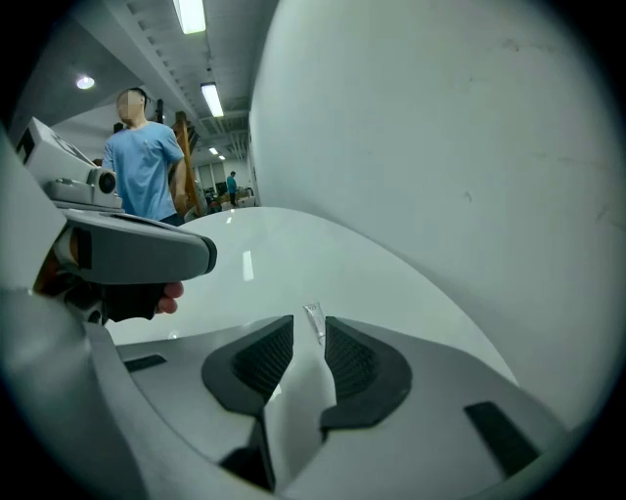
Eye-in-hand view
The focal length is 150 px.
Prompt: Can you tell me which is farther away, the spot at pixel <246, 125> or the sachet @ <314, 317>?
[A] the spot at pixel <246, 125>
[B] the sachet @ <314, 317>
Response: A

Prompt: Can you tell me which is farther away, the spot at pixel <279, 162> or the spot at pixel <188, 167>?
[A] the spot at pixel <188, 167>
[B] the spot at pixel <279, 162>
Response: A

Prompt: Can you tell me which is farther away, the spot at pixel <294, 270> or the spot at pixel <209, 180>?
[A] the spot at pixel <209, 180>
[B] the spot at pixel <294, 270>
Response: A

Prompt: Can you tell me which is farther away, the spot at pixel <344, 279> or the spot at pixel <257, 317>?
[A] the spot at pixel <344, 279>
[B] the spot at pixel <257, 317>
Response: A

